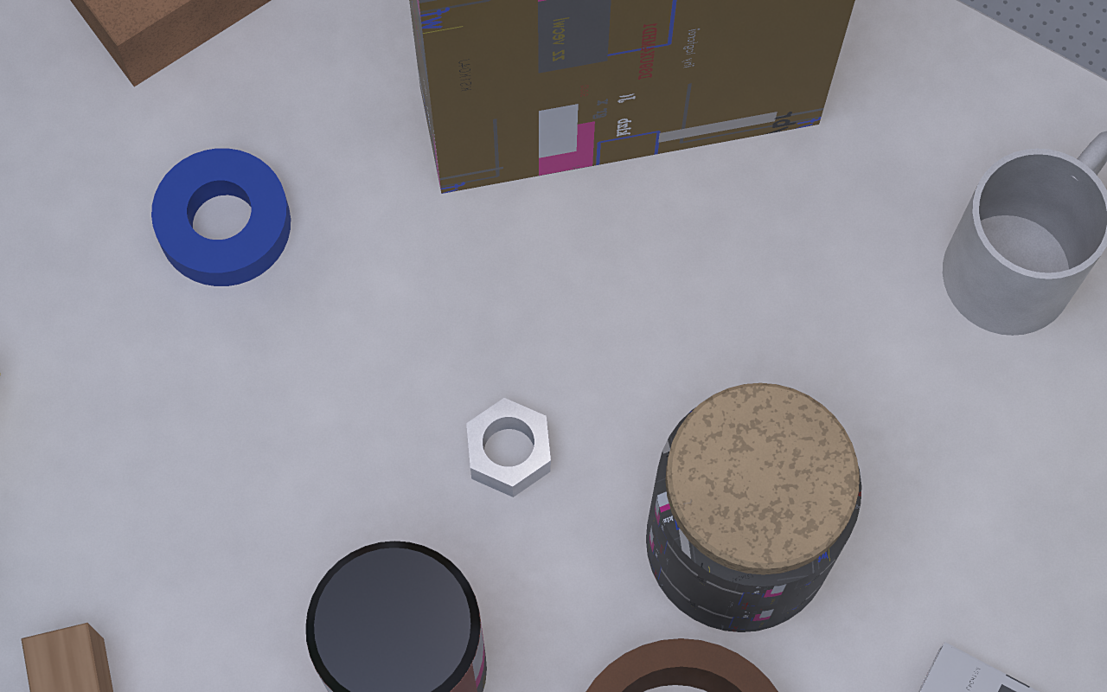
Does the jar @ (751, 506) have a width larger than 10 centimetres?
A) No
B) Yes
A
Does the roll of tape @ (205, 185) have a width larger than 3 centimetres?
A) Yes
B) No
A
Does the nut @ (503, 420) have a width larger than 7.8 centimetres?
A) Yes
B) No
B
